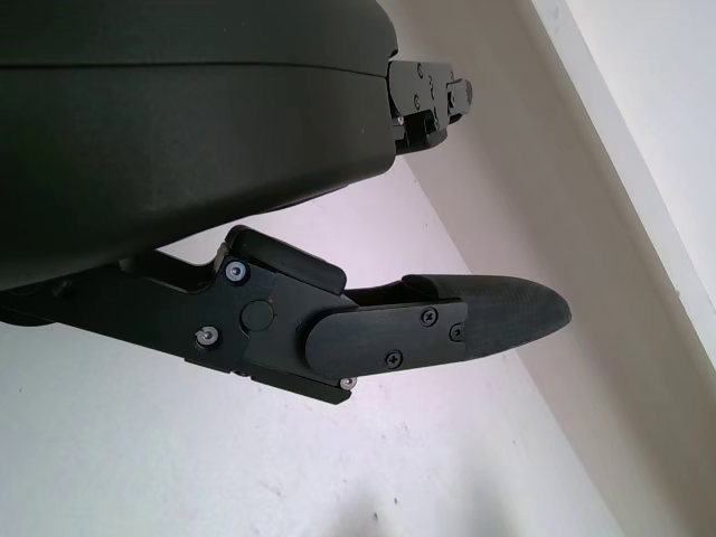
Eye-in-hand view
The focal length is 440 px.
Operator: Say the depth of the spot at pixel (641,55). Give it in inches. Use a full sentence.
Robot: The camera sees the spot at pixel (641,55) at a depth of 16.7 in.
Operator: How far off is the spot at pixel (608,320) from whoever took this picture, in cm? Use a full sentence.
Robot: From the viewpoint of this photo, the spot at pixel (608,320) is 52.2 cm away.
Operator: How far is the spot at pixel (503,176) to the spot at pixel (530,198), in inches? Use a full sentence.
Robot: The segment joining the spot at pixel (503,176) and the spot at pixel (530,198) has a length of 1.6 in.
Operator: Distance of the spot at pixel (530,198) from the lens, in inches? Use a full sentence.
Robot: The spot at pixel (530,198) lies at roughly 20.0 in from the camera.
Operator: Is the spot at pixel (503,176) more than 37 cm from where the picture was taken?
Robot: yes
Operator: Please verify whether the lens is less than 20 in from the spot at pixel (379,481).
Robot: yes
